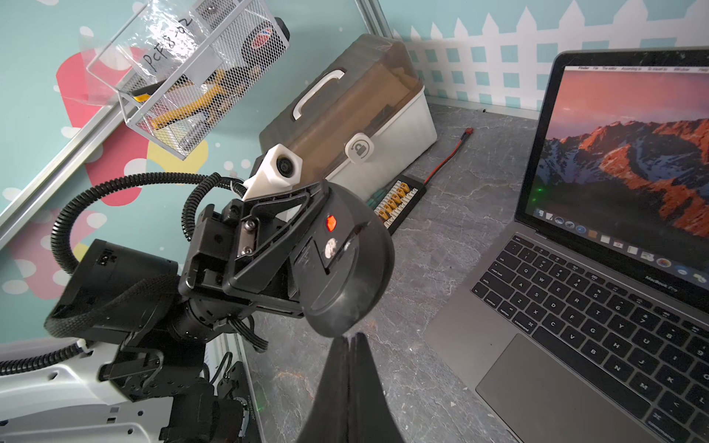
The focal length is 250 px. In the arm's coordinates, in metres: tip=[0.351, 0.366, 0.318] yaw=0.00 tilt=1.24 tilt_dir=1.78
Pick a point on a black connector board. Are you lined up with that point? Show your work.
Black connector board: at (404, 189)
Where the gripper would land, going straight down: (482, 419)
Offset right in the picture ≈ -0.030 m
Offset up in the picture ≈ 0.348 m
Picture right, in the arm's axes = (cos(yaw), sin(yaw)) = (cos(0.00), sin(0.00)) = (1.000, 0.000)
Picture up, in the arm's axes = (-sin(yaw), cos(yaw)) = (0.000, 1.000)
Move = offset right × picture right + offset up × picture up = -0.030 × (1.000, 0.000) + 0.348 × (0.000, 1.000) = (-0.030, 0.348) m
Goal = tip + move = (0.351, 0.366) + (-0.030, 0.348) = (0.321, 0.714) m
Length of the move = √((-0.030)² + 0.348²) = 0.349 m
Lined up (within 0.02 m)? 0.349 ≥ 0.02, so no
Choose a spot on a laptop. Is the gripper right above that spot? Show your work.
Laptop: at (569, 331)
Where the gripper would land, going straight down: (482, 419)
Offset right in the picture ≈ 0.119 m
Offset up in the picture ≈ 0.070 m
Picture right, in the arm's axes = (cos(yaw), sin(yaw)) = (cos(0.00), sin(0.00)) = (1.000, 0.000)
Picture up, in the arm's axes = (-sin(yaw), cos(yaw)) = (0.000, 1.000)
Move = offset right × picture right + offset up × picture up = 0.119 × (1.000, 0.000) + 0.070 × (0.000, 1.000) = (0.119, 0.070) m
Goal = tip + move = (0.351, 0.366) + (0.119, 0.070) = (0.470, 0.436) m
Length of the move = √(0.119² + 0.070²) = 0.138 m
Lined up (within 0.02 m)? 0.138 ≥ 0.02, so no
